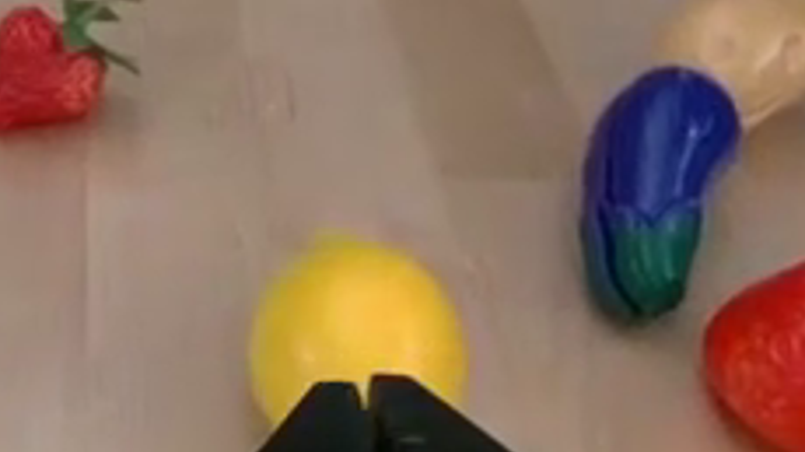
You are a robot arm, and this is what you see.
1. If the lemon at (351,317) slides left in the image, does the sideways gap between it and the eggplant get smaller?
no
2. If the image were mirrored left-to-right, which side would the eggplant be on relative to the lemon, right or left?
left
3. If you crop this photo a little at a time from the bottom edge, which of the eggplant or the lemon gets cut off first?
the lemon
